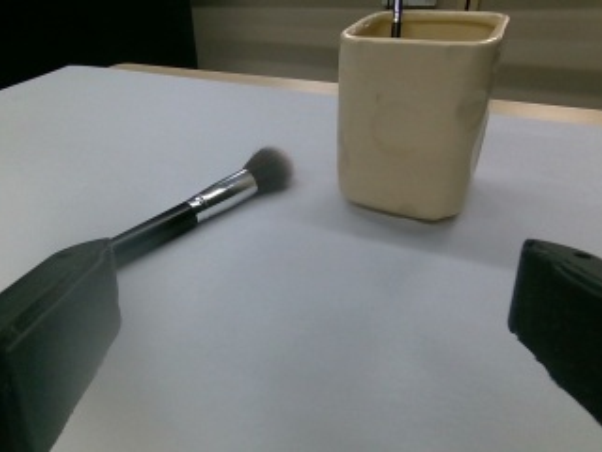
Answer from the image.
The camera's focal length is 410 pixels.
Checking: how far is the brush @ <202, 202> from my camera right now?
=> 268 millimeters.
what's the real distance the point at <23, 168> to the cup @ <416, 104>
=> 338 millimeters.
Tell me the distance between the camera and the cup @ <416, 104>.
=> 217 millimeters.
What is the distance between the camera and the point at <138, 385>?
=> 176 millimeters.
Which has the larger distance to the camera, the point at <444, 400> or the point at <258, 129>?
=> The point at <258, 129>.
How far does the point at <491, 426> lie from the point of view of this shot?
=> 158 millimeters.
